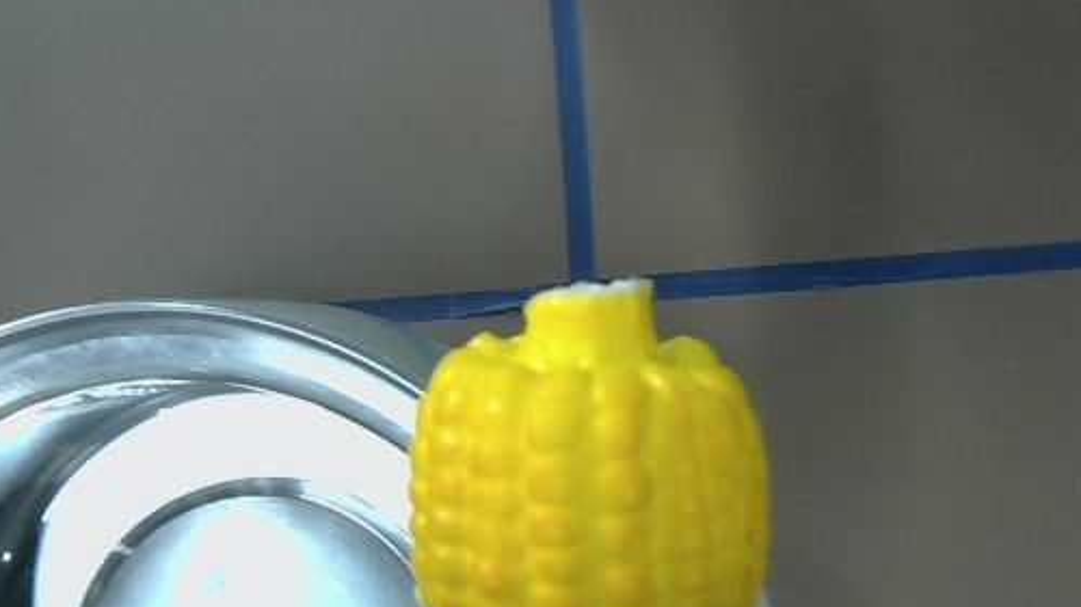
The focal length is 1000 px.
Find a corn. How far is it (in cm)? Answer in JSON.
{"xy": [591, 517], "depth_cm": 12.4}
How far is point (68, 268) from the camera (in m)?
0.387
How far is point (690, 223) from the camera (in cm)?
37.3
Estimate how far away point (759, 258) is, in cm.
37.2
